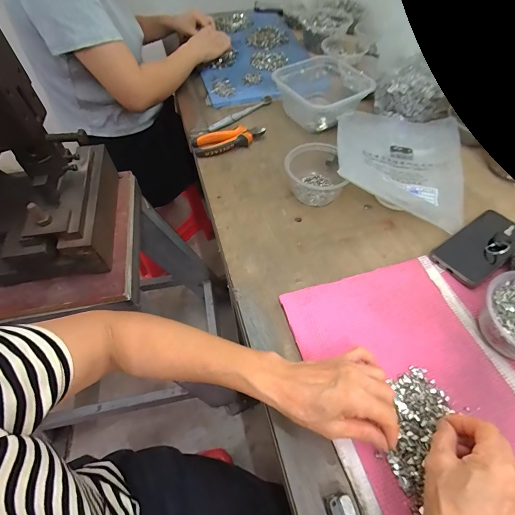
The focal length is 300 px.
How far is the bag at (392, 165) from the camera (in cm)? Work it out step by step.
Opposite edges: (338, 172), (463, 172)
Real span across the view ~ 22.7 cm
Span in pixels = 463 - 338 = 125 px
Depth = focal length * real span / span in pixels = 300 * 22.7 / 125 = 54.5 cm
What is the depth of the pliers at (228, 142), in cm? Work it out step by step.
Opposite edges: (193, 148), (266, 131)
Real span across the view ~ 15.3 cm
Span in pixels = sqrt((266 - 193)**2 + (148 - 131)**2) = 75 px
Depth = focal length * real span / span in pixels = 300 * 15.3 / 75 = 61.2 cm
